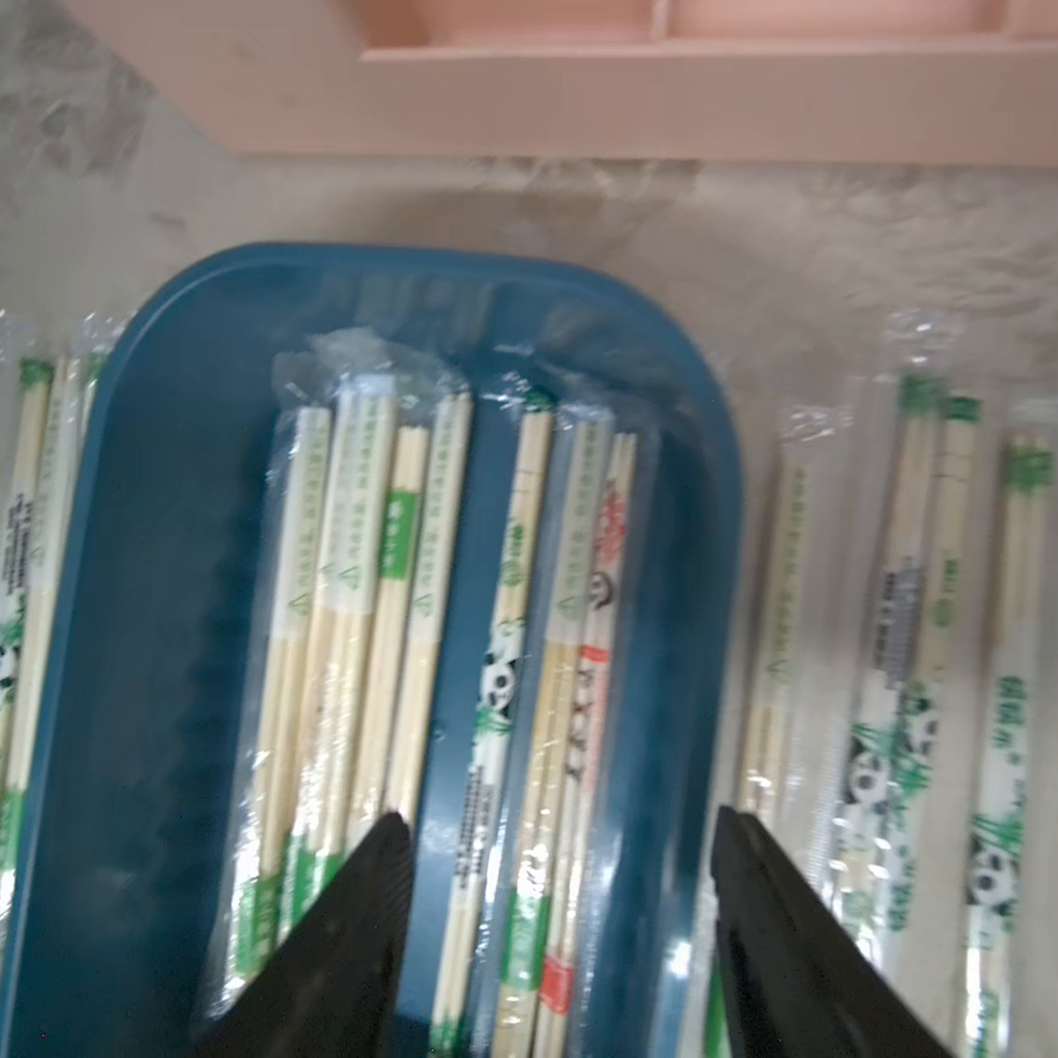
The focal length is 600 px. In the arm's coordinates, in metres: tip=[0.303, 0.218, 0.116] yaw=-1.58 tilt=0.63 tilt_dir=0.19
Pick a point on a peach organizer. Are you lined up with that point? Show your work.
Peach organizer: at (949, 82)
Spot straight below the gripper: (610, 746)
Offset right in the picture: about 0.089 m
Offset up in the picture: about 0.159 m
Picture right, in the arm's axes = (cos(yaw), sin(yaw)) = (cos(-1.58), sin(-1.58)) = (-0.009, -1.000)
Picture up, in the arm's axes = (-sin(yaw), cos(yaw)) = (1.000, -0.009)
Move = offset right * picture right + offset up * picture up = 0.089 * (-0.009, -1.000) + 0.159 * (1.000, -0.009) = (0.158, -0.090) m
Target = tip + move = (0.303, 0.218) + (0.158, -0.090) = (0.461, 0.128) m
Distance to move = sqrt(0.158^2 + (-0.090)^2) = 0.182 m
Lined up (within 0.02 m)? 0.182 >= 0.02, so no
